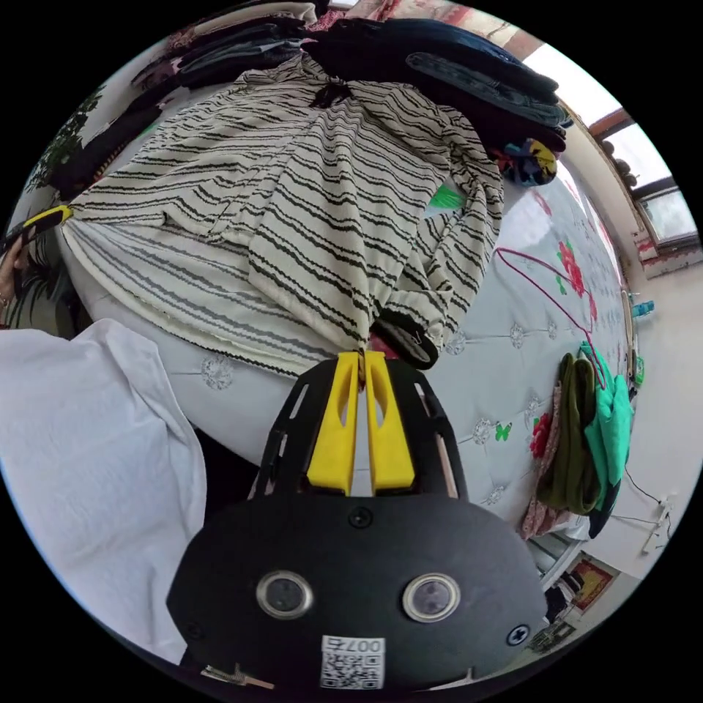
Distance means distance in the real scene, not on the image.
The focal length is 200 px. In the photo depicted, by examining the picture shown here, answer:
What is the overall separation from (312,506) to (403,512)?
0.024 meters

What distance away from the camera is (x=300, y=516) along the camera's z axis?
44mm

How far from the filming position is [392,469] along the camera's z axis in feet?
0.197

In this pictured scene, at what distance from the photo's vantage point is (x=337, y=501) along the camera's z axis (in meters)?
0.047

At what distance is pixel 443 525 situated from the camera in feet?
0.129

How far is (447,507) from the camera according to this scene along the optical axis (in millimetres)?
43

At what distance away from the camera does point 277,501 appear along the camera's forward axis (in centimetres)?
4.7

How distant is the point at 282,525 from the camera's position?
4.1 centimetres

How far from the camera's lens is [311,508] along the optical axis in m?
0.045

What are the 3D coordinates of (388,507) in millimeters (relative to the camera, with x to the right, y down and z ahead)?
(10, 40, 45)

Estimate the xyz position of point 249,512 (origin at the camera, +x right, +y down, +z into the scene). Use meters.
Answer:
(-0.028, 0.043, 0.043)

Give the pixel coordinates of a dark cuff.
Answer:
(407,341)
